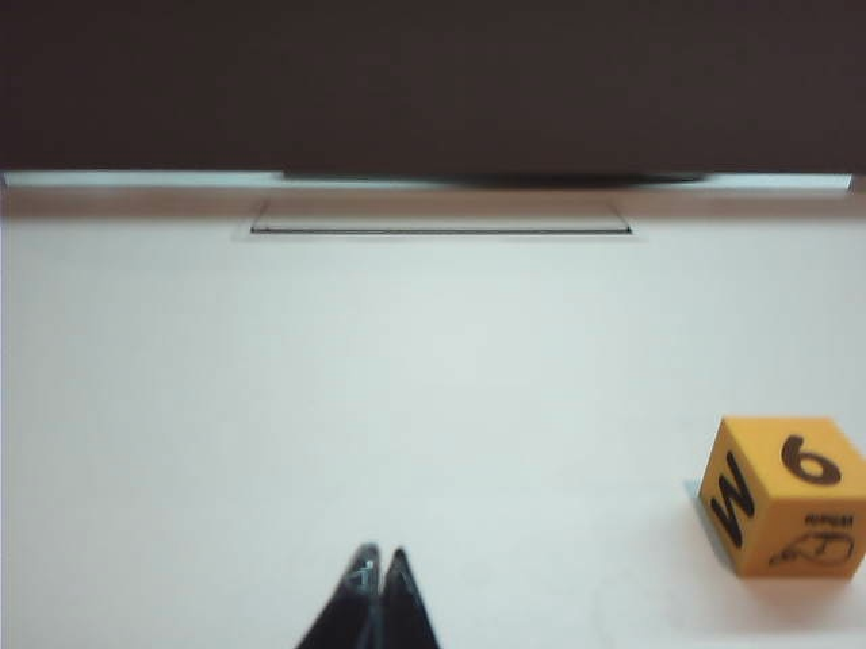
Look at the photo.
Determine if the block @ 782,487 is positioned left of the end effector.
No.
how far do the fingers have to go forward to get to the block @ 782,487
Measure in cm.
12.4
